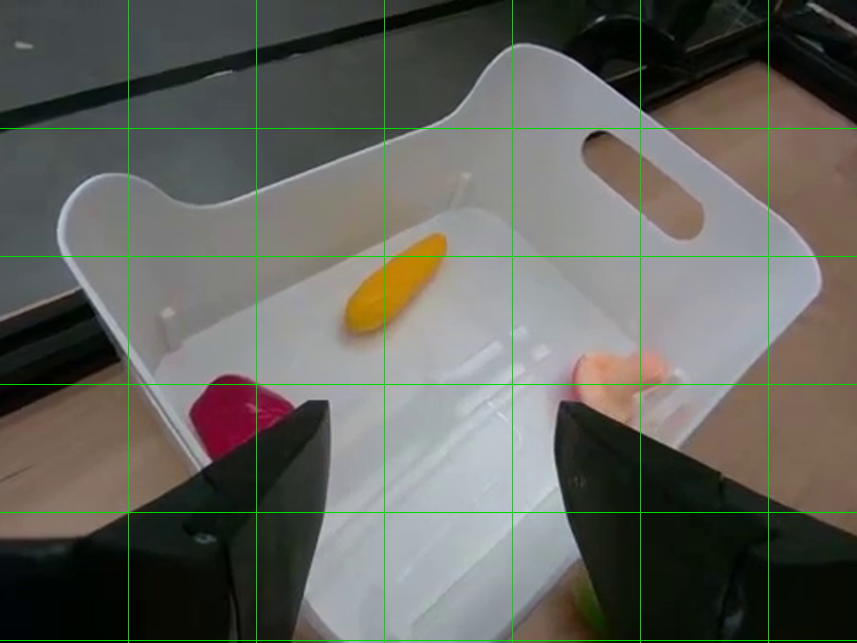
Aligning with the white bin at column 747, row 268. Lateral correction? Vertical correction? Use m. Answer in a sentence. Adjust 0.115 m to the right and 0.005 m up.
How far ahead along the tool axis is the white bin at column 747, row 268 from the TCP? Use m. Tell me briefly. Estimated 0.102 m.
